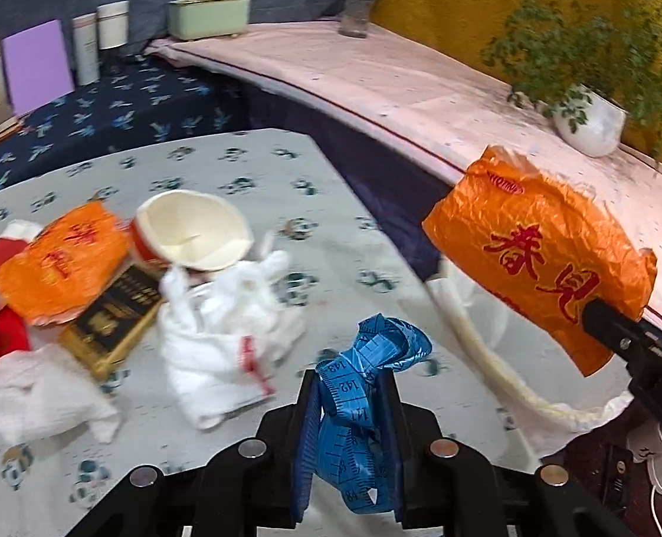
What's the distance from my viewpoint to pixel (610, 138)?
56.1 centimeters
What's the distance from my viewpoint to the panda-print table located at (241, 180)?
39.1 centimeters
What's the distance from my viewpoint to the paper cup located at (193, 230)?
23.2 centimeters
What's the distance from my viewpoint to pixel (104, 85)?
68.3 centimeters
